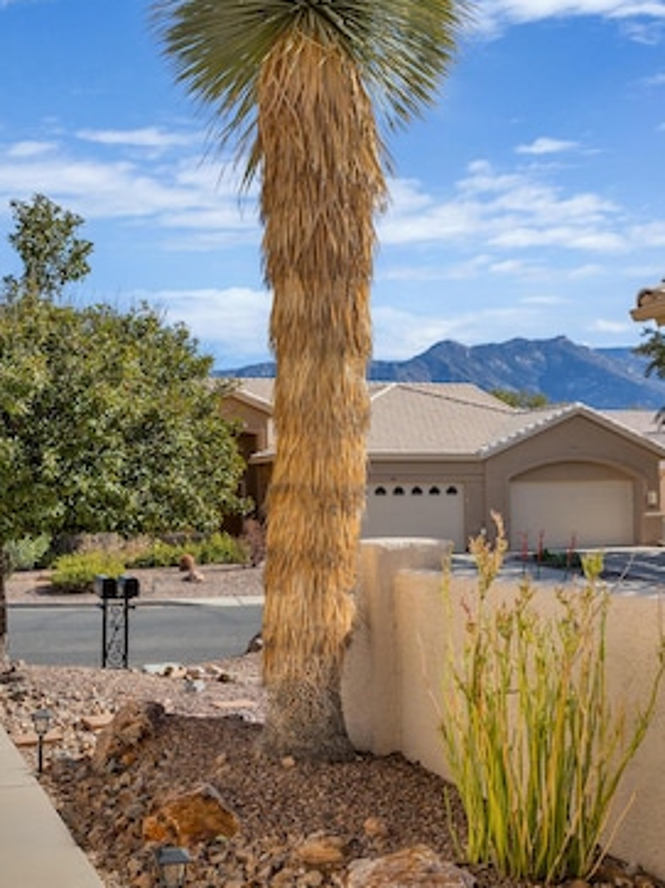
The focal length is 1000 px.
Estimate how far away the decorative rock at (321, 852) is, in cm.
536.1
